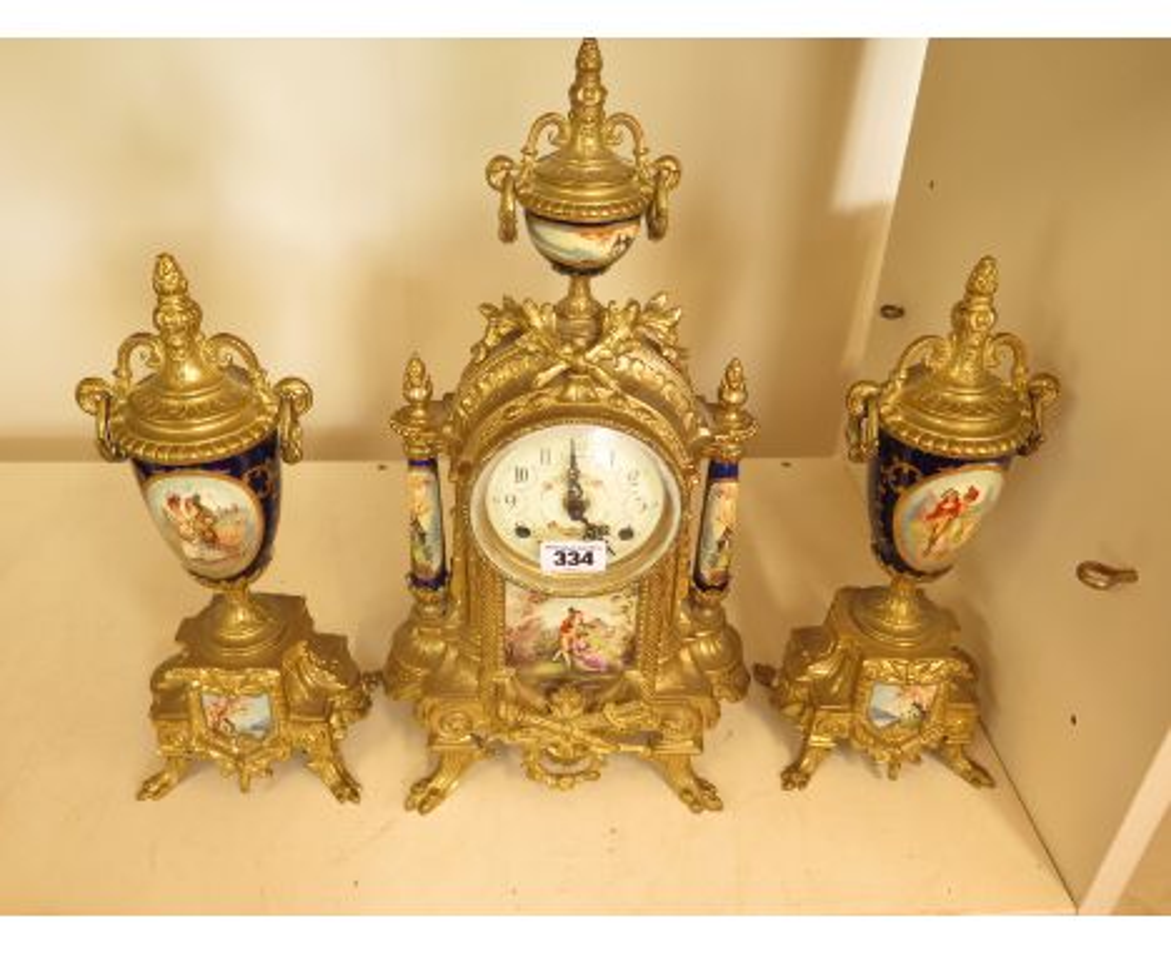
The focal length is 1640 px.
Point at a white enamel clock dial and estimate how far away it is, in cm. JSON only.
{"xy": [576, 501], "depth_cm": 86.2}
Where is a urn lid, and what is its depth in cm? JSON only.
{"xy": [183, 386], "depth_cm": 84.3}
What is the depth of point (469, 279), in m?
1.163
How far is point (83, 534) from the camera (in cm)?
116.6
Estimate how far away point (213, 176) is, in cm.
110.6
